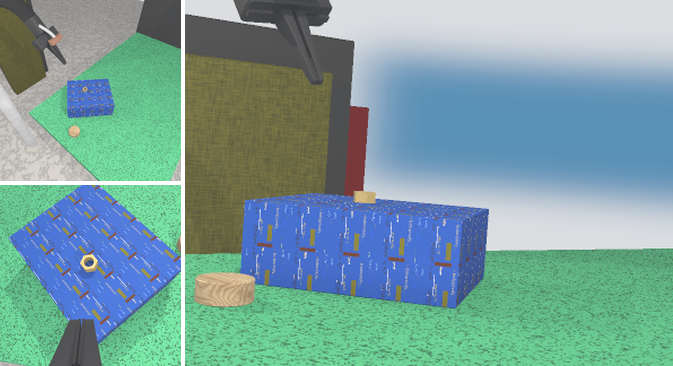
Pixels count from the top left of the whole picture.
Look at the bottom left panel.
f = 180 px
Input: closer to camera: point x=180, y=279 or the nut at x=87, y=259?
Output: nut at x=87, y=259
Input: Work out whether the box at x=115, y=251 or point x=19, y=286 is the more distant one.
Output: point x=19, y=286
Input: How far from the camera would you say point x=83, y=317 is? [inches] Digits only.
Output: 11.3
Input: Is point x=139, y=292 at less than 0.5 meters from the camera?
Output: Yes.
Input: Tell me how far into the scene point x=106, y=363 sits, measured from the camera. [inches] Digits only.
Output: 13.7
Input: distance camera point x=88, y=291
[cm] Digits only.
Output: 30.1
